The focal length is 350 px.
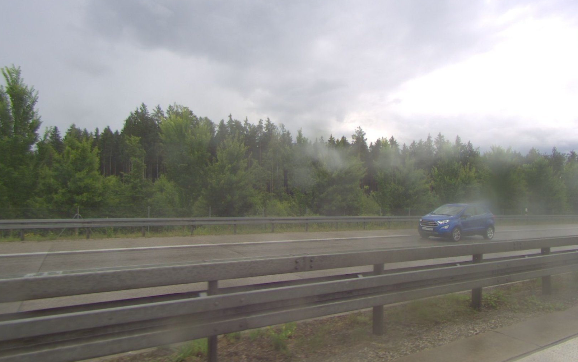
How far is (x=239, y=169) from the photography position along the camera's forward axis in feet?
60.8

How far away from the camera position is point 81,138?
16174mm

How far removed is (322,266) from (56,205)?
15676 mm

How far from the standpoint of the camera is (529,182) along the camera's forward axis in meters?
36.2

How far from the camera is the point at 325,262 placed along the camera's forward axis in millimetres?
3684

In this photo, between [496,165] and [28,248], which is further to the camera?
[496,165]

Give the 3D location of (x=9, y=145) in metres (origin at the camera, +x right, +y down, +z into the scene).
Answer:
(-11.80, -1.45, 14.88)

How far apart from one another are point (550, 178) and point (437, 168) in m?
17.3

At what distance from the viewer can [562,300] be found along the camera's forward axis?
5364mm

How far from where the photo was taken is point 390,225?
833 inches

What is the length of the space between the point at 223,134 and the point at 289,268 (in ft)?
56.4

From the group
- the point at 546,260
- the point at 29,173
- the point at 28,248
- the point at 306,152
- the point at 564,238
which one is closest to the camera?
the point at 546,260

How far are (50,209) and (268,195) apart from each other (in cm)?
1100

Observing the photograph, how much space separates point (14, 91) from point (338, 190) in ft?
57.1

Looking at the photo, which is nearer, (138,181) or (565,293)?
(565,293)

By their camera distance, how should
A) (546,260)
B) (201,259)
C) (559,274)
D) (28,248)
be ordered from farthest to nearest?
(28,248)
(559,274)
(546,260)
(201,259)

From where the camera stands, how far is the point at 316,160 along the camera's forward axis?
77.5 feet

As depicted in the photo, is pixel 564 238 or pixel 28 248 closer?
pixel 564 238

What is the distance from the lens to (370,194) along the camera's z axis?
86.5 feet

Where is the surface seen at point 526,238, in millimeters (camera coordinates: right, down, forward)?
(3874, 899, 5759)

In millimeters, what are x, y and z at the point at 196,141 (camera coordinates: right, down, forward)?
(-4824, -1999, 18563)

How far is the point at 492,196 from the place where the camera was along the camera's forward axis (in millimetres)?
33384

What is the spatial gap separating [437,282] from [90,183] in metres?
15.7
